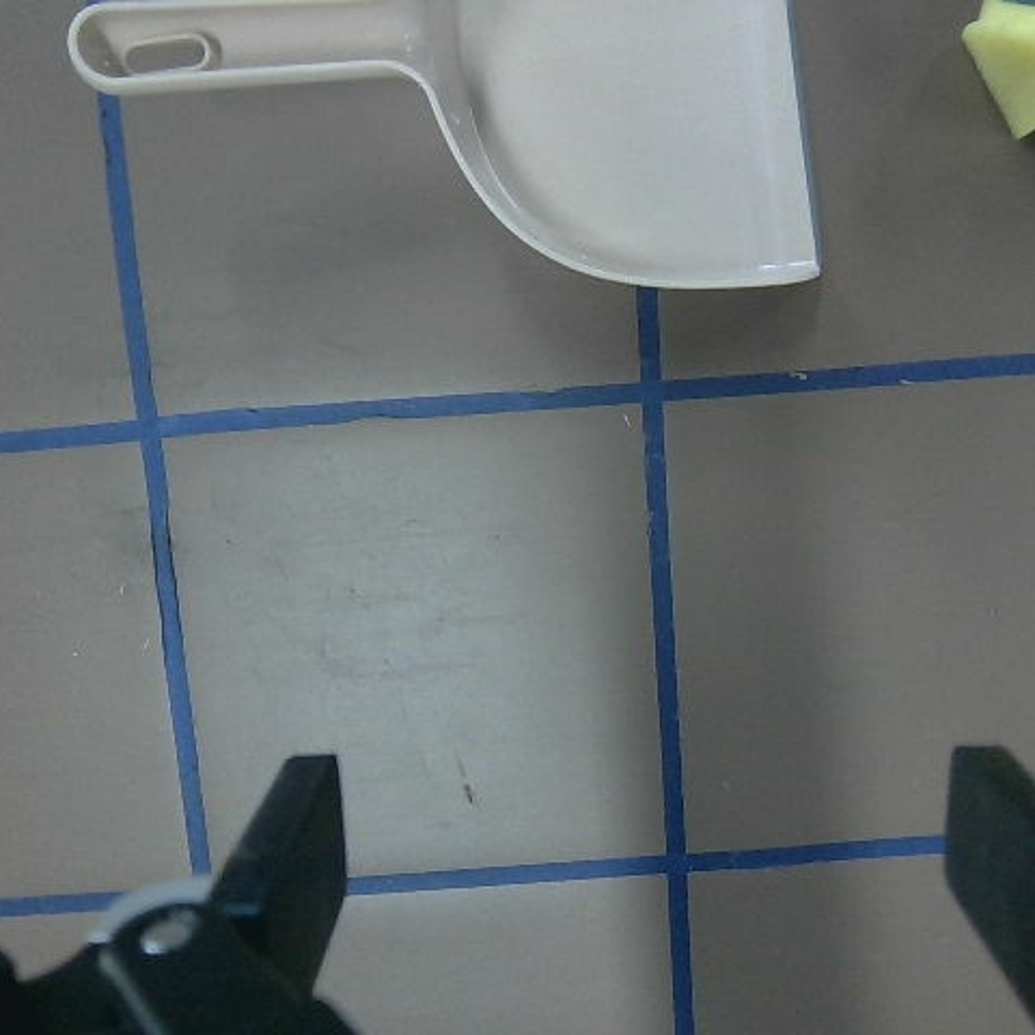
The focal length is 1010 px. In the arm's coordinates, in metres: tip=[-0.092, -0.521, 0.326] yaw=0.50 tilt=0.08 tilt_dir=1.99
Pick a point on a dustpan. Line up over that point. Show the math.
Dustpan: pixel (628, 130)
Going straight down, the gripper lands at: (608, 508)
Offset right in the image: about 0.011 m
Offset up in the image: about 0.172 m
Image right, in the arm's axes = (cos(yaw), sin(yaw)) = (cos(0.50), sin(0.50)) = (0.878, 0.479)
Image up, in the arm's axes = (-sin(yaw), cos(yaw)) = (-0.479, 0.878)
Move = offset right * image right + offset up * image up = 0.011 * (0.878, 0.479) + 0.172 * (-0.479, 0.878) = (-0.073, 0.156) m
Target = tip + move = (-0.092, -0.521) + (-0.073, 0.156) = (-0.165, -0.365) m
Distance to move = sqrt((-0.073)^2 + 0.156^2) = 0.172 m
Lined up already (within 0.02 m)? 0.172 >= 0.02, so no
